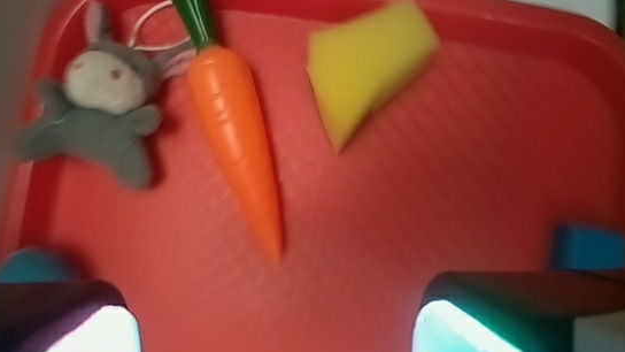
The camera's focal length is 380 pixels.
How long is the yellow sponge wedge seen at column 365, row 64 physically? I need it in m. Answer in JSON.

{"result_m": 0.057}

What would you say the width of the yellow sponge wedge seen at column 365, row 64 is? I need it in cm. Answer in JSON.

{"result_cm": 3.9}

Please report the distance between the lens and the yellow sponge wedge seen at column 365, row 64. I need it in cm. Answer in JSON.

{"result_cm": 14.9}

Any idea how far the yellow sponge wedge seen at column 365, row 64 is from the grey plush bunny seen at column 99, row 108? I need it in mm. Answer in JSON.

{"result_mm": 114}

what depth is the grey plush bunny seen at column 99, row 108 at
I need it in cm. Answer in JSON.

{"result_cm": 16.3}

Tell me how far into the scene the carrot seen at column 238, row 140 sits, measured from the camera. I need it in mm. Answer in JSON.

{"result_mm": 165}

